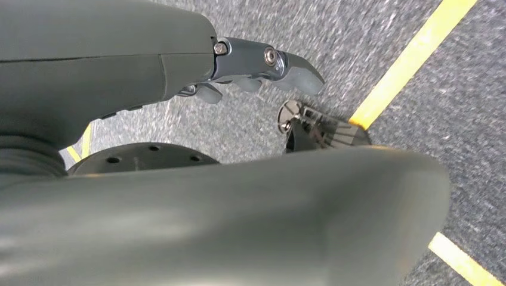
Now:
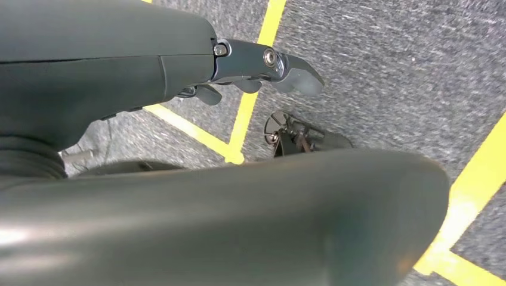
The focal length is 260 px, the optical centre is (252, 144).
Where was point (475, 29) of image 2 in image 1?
out of view
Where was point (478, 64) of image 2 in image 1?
out of view
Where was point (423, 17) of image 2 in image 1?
out of view
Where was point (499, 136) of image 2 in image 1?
out of view
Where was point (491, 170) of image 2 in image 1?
out of view
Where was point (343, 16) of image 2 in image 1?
out of view
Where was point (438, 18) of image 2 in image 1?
out of view
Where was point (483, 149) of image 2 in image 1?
out of view
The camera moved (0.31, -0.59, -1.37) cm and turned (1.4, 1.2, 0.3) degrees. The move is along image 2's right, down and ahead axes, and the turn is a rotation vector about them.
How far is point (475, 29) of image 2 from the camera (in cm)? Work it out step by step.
Same point in image 1: out of view, so can't triangulate
Depth ≈ 37.3 cm
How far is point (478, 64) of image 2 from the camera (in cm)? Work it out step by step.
Same point in image 1: out of view, so can't triangulate
Depth ≈ 38.3 cm
